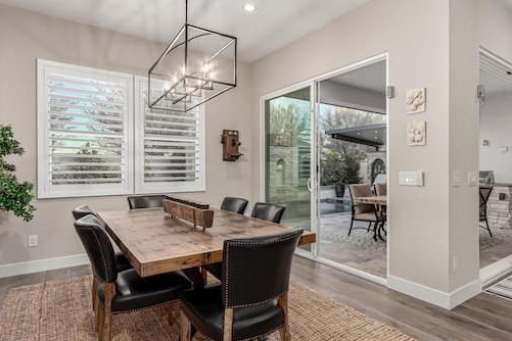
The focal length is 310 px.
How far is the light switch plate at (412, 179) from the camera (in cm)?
288.1
